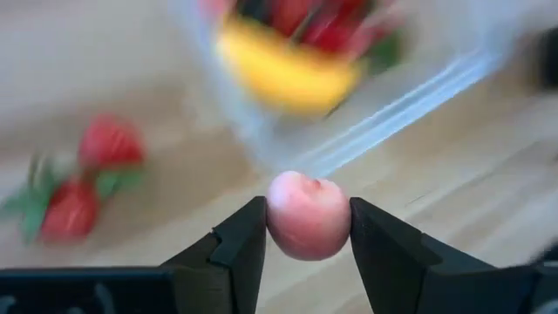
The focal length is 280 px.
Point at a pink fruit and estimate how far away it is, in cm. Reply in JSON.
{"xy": [309, 209], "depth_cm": 9.2}
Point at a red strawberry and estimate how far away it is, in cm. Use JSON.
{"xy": [111, 145], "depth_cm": 13.8}
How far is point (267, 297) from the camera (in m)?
0.219
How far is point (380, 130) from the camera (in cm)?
23.3
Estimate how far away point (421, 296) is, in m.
0.059
